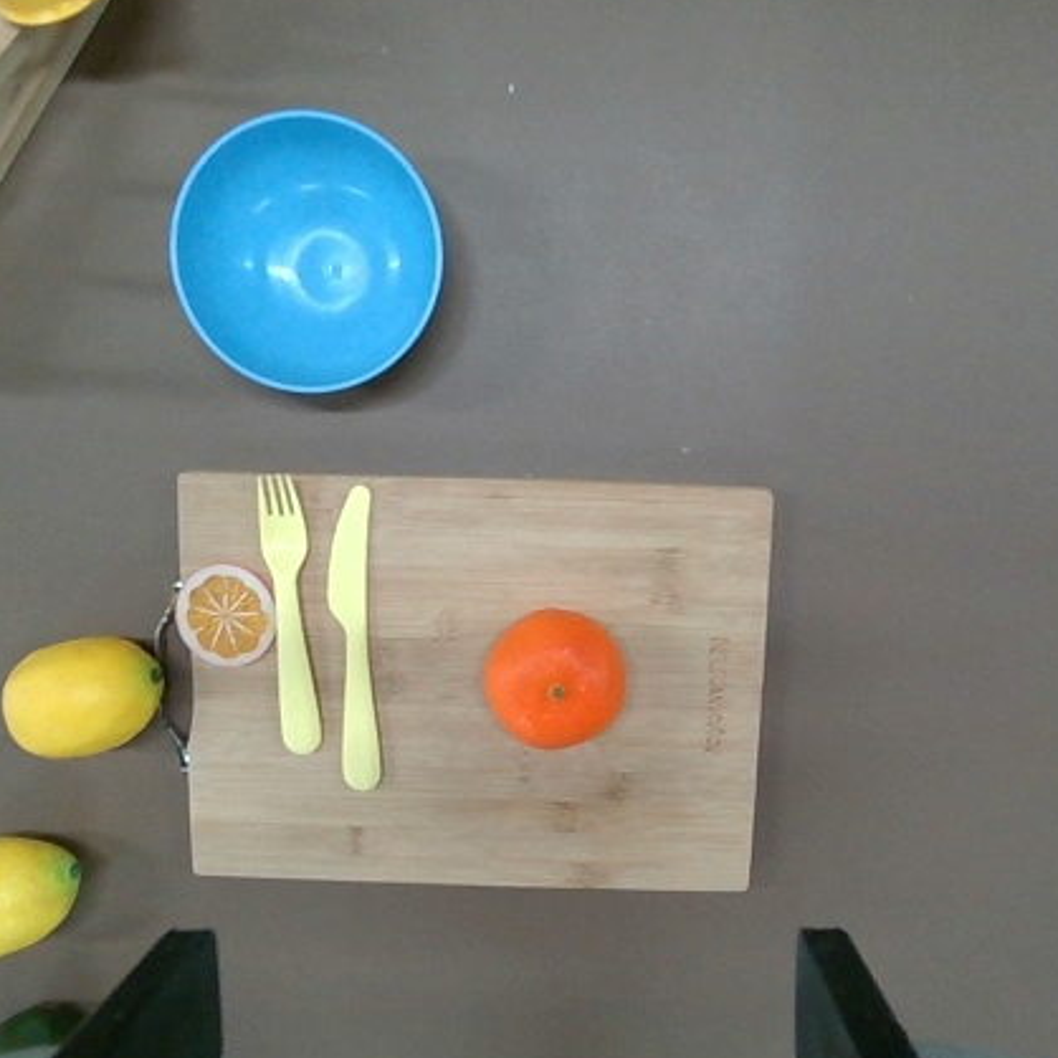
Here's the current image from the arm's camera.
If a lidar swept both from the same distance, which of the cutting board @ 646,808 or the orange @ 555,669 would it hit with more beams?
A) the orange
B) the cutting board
B
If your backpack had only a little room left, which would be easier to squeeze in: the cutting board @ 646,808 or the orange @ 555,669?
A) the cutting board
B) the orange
B
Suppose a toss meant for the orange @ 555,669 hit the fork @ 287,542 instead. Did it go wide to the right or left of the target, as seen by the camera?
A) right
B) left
B
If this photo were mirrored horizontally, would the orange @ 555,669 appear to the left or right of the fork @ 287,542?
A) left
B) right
A
